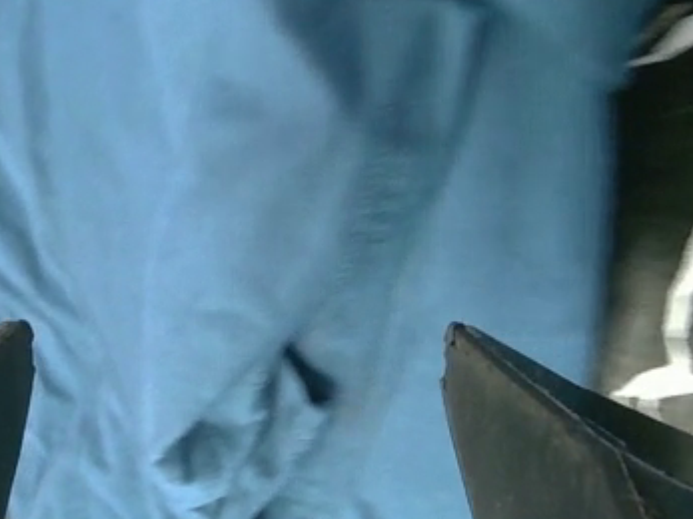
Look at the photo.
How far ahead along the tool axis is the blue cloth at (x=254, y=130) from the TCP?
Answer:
Estimated 2.1 in.
